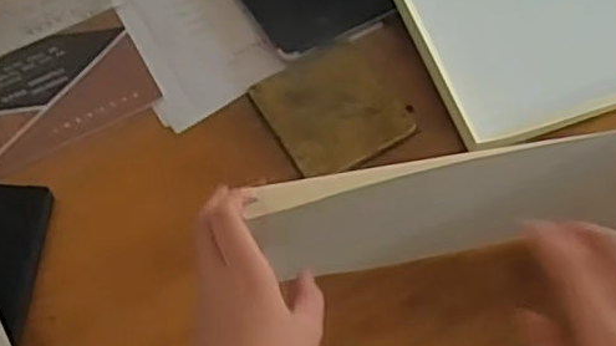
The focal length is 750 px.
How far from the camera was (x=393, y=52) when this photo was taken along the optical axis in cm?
75.3

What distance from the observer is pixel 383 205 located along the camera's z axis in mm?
576

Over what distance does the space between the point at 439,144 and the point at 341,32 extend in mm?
155

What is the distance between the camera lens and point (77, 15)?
76.8 cm

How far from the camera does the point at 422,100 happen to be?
2.394ft

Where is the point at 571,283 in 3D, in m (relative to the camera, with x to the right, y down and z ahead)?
(0.122, 0.051, 0.344)

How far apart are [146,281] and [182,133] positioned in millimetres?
142

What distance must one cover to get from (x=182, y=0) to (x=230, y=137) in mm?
165

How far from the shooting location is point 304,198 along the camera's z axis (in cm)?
49.4

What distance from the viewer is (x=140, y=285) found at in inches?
26.52

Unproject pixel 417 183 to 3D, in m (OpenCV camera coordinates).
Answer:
(0.083, 0.008, 0.568)

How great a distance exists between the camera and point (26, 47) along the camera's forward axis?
0.749m

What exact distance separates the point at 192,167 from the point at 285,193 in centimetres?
23.6

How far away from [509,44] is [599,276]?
0.486 m

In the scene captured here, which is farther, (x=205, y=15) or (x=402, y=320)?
(x=205, y=15)

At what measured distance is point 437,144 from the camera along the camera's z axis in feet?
2.305

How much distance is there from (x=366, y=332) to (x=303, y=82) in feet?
0.812

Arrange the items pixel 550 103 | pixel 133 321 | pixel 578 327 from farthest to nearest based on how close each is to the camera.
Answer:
pixel 550 103
pixel 133 321
pixel 578 327

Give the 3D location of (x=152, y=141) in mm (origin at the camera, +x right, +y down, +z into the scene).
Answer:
(-145, -30, 709)

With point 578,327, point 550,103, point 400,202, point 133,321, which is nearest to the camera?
point 578,327

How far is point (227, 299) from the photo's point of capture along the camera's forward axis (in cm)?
40.5

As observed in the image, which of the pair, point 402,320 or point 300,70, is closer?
point 402,320
